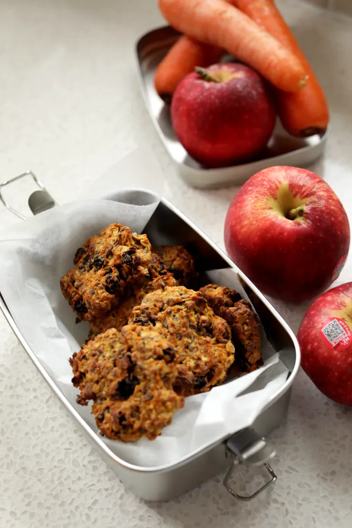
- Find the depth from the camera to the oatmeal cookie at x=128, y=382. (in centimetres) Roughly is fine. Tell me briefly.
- Around 44 cm.
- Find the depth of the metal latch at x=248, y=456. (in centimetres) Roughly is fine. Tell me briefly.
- Around 43 cm.
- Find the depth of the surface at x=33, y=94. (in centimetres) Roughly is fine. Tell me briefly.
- Around 74 cm.
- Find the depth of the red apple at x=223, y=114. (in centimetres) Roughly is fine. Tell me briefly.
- Around 59 cm.
